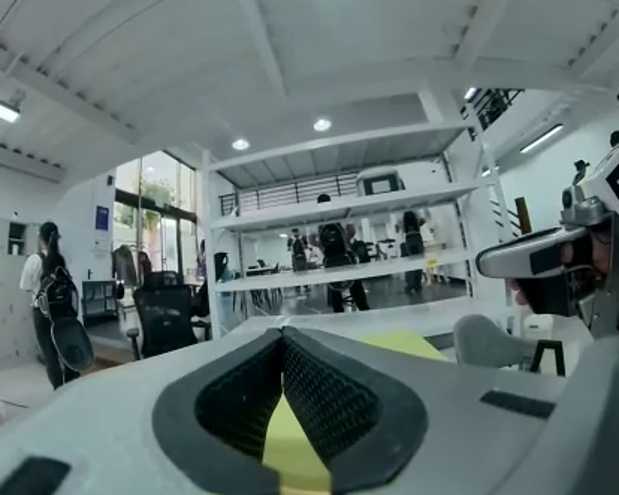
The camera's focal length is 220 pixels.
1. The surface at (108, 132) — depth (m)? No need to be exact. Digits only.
1.69
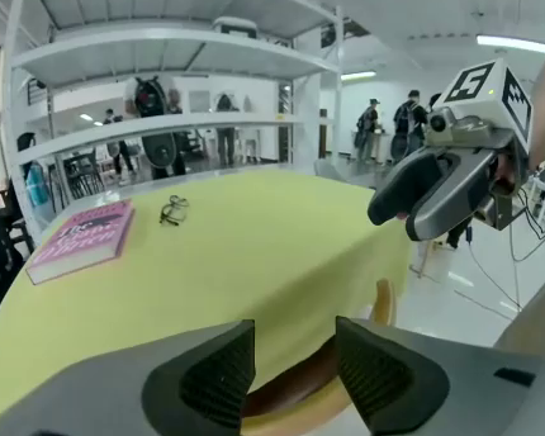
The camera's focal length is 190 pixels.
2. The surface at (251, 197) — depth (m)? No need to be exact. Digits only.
0.46
